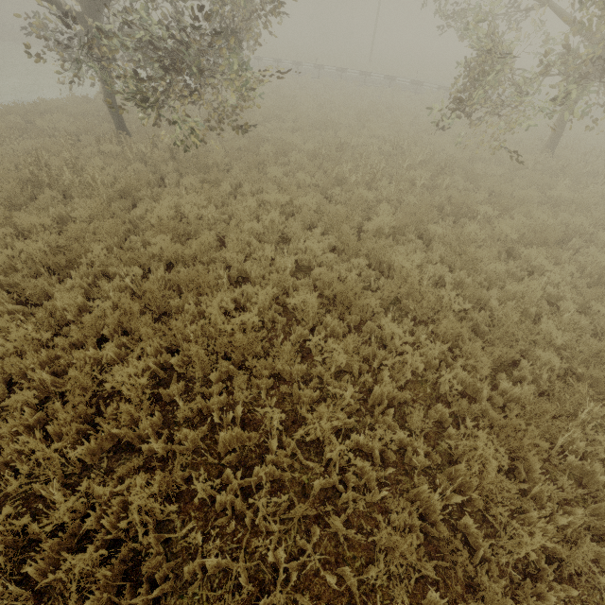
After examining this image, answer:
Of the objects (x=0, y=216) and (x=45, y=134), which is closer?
(x=0, y=216)

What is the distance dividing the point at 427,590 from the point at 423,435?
143 cm

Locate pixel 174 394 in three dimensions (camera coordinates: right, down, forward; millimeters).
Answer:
(-1760, 1266, 4156)

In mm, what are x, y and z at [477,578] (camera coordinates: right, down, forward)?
(1729, 2717, 2982)

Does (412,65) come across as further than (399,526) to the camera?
Yes

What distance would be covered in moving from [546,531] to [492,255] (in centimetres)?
488

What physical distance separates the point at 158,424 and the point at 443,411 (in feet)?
12.3

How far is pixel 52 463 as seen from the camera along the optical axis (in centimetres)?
331

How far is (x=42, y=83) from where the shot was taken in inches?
810

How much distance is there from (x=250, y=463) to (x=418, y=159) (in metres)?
10.8

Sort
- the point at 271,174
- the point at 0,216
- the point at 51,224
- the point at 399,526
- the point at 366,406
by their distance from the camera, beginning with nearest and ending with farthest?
the point at 399,526 < the point at 366,406 < the point at 0,216 < the point at 51,224 < the point at 271,174

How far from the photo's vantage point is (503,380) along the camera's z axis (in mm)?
4555

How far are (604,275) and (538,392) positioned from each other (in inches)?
153

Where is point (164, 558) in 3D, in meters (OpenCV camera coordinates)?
(-1.31, 2.43, 2.87)

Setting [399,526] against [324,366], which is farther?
[324,366]

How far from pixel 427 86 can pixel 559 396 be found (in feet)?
81.1

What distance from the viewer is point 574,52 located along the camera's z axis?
7820mm

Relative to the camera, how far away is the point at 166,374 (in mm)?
4441

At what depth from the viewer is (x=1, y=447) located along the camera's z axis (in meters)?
3.50

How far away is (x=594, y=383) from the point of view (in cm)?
429

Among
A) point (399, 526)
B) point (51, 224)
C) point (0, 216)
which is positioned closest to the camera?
point (399, 526)

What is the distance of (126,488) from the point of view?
3225mm
